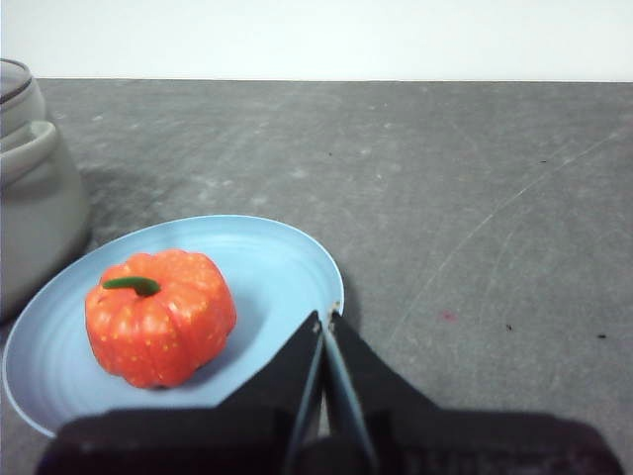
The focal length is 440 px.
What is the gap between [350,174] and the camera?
1.517 ft

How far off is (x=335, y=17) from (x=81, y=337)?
0.606m

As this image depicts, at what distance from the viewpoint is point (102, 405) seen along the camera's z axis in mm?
247

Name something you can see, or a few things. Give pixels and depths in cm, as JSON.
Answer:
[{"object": "orange-red pumpkin", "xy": [158, 316], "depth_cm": 22.9}, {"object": "sage-green steamer", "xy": [30, 197], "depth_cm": 28.1}, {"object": "blue plate", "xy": [277, 262], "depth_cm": 33.7}]

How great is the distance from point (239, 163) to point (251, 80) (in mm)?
337

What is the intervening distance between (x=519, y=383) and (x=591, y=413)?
3.6 centimetres

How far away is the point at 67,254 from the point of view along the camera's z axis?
1.064 ft

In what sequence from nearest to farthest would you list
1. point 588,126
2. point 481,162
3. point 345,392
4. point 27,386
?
point 345,392 < point 27,386 < point 481,162 < point 588,126

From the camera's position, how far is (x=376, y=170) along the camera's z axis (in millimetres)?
465

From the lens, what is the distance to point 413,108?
0.612 metres

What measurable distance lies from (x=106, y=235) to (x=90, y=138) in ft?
0.849

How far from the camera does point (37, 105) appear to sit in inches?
12.03

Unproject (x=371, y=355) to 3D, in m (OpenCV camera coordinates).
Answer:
(0.011, 0.027, 0.100)

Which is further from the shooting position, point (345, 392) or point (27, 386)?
point (27, 386)

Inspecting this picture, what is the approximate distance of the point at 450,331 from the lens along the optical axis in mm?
281

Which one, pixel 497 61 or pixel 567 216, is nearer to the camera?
pixel 567 216

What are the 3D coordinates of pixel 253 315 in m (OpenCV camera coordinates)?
(-0.048, 0.053, 0.299)

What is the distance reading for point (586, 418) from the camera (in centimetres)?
22.8
